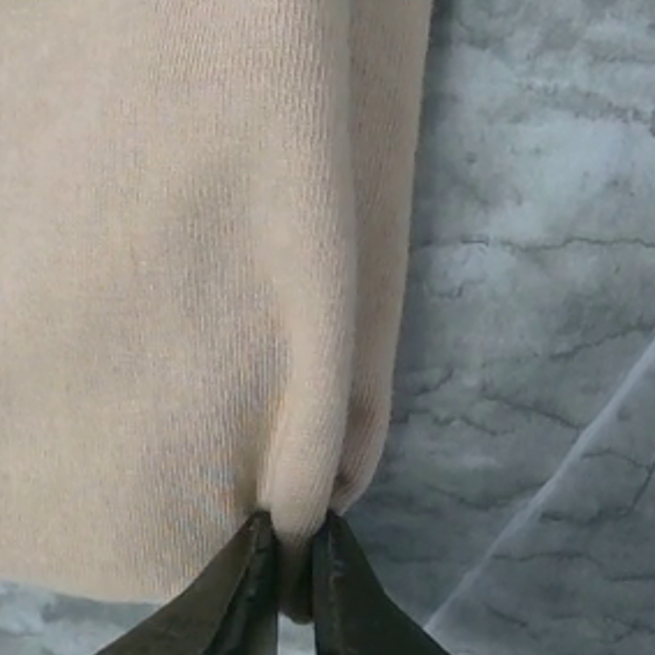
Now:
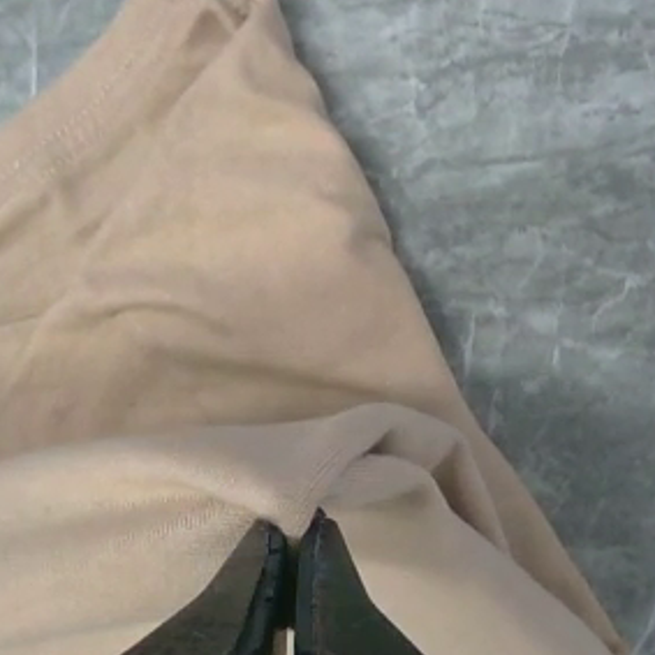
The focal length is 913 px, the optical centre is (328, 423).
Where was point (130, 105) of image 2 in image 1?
out of view
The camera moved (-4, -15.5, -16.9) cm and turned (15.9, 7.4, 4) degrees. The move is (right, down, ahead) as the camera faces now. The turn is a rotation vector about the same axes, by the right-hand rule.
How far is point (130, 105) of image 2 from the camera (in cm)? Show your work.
In image 1: out of view, so can't triangulate
Estimated depth ≈ 27.1 cm
